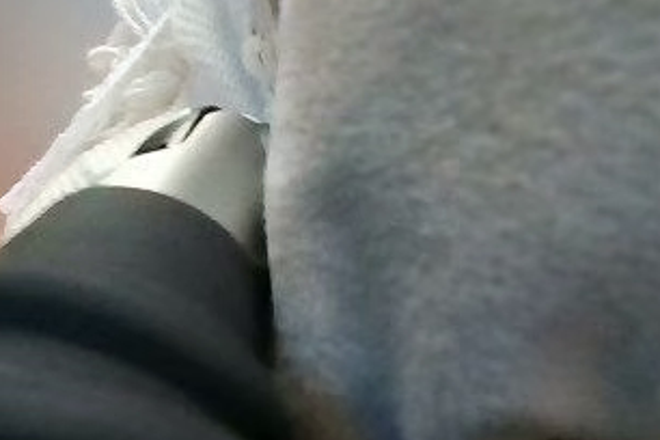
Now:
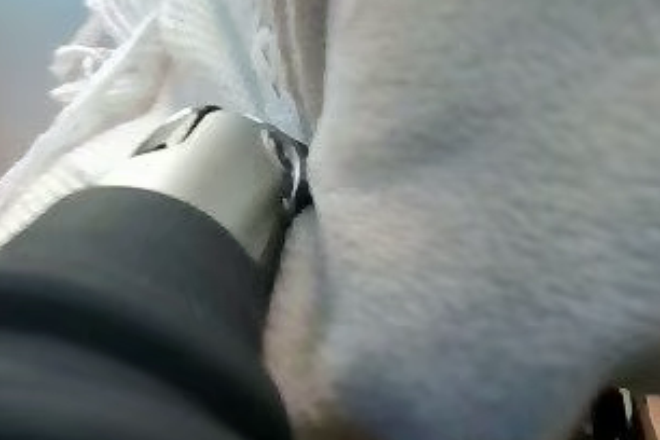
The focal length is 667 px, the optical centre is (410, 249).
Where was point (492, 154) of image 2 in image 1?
out of view
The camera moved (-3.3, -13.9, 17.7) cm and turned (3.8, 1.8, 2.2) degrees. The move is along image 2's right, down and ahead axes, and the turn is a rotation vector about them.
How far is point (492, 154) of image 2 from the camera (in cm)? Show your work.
Same point in image 1: out of view, so can't triangulate
Estimated depth ≈ 7.3 cm
